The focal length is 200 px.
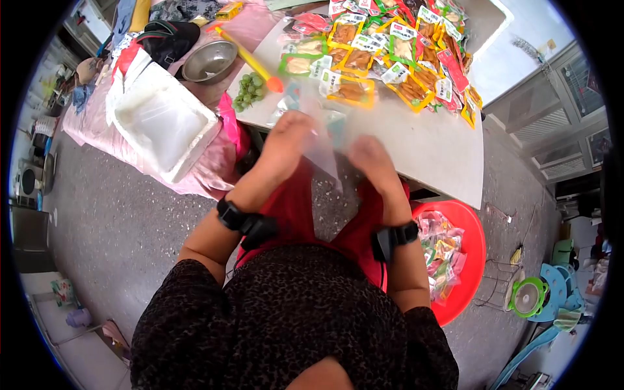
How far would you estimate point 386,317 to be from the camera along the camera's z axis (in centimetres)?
21.5

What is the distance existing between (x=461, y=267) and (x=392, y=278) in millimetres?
871

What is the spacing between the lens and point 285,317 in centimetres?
18.7

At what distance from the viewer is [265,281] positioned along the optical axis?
225mm

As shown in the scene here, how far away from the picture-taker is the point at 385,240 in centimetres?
31.2

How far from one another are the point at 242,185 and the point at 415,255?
0.315m

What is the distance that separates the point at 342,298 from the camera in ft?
0.767

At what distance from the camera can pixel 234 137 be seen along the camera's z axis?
45.9 centimetres

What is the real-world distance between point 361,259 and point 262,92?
471 millimetres

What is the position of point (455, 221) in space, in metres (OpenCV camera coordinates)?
(0.803, 0.149, 0.906)

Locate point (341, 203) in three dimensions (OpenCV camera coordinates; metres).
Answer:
(0.133, 0.037, 0.902)

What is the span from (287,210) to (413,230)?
271 millimetres

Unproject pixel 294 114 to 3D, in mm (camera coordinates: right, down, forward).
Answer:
(-25, -114, 263)

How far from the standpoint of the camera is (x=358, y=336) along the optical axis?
184 millimetres

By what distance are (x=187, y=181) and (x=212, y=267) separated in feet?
1.028

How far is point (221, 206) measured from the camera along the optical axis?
0.274 metres

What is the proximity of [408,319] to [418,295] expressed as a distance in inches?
3.73

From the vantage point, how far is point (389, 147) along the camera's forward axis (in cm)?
44.6
